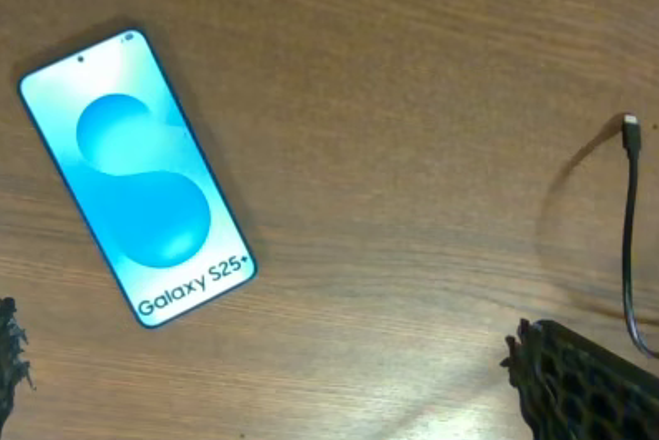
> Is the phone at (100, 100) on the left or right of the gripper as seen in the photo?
left
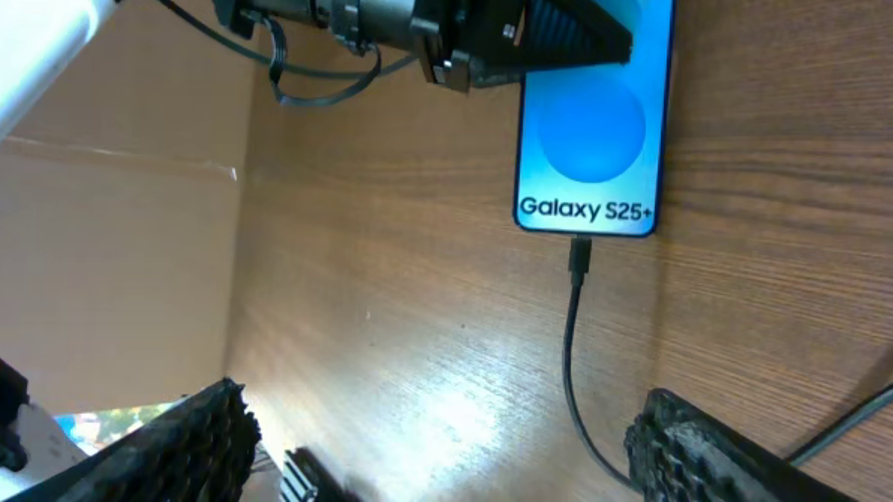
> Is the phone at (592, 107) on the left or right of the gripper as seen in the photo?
right
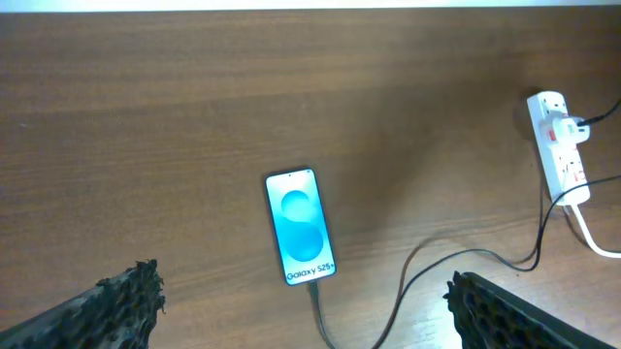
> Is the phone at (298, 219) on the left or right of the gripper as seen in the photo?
left
